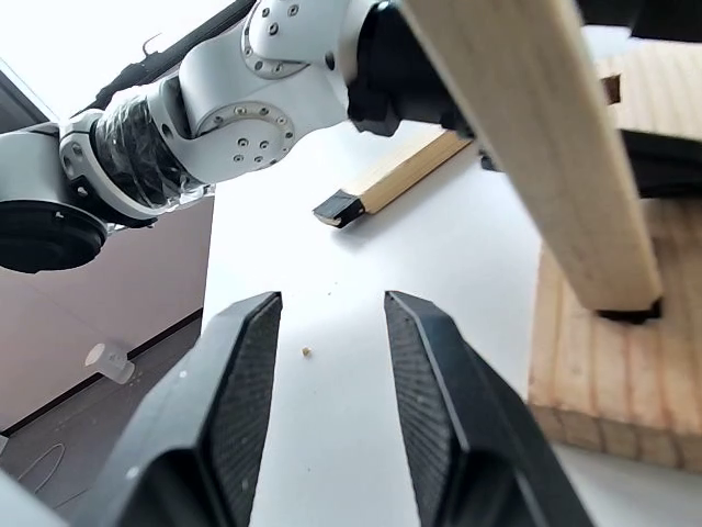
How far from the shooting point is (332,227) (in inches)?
10.92

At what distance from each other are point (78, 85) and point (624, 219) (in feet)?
5.354

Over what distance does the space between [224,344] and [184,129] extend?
0.158 m

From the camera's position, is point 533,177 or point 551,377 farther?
point 551,377

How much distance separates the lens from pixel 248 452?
69 mm

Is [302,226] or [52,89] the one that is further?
[52,89]

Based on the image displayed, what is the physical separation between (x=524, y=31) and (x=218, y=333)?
7.9cm

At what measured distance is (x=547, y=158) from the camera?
0.071 metres

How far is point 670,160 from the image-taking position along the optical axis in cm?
10.4

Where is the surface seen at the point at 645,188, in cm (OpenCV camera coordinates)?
(9.9, -3.1, 10.9)

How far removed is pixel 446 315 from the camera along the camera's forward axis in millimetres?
79

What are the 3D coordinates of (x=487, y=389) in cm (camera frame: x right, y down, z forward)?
(2.6, 2.0, 6.1)

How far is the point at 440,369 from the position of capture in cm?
6.3

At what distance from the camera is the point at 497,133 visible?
0.070 m

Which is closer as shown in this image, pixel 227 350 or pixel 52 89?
pixel 227 350

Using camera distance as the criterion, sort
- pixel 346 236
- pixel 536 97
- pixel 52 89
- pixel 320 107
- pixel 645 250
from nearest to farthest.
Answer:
1. pixel 536 97
2. pixel 645 250
3. pixel 320 107
4. pixel 346 236
5. pixel 52 89

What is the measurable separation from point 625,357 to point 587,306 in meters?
0.018

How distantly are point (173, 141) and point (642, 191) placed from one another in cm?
20.7

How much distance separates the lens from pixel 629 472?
0.321 ft

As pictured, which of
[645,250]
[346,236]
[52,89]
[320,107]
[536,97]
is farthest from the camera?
[52,89]

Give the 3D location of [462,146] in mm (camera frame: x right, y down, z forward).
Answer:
(96, -110, 271)

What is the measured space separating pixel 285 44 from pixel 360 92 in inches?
1.53

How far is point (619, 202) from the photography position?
0.073m
